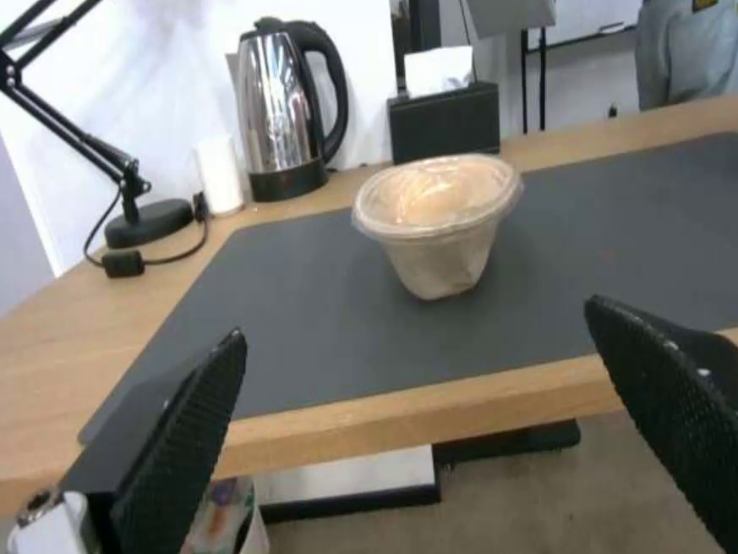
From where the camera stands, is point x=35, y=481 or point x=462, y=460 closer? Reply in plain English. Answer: It's point x=35, y=481.
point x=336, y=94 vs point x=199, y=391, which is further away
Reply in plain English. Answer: I'd go with point x=336, y=94.
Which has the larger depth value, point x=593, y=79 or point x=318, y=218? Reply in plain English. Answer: Point x=593, y=79 sits farther back.
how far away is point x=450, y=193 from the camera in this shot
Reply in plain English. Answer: Approximately 17.6 in.
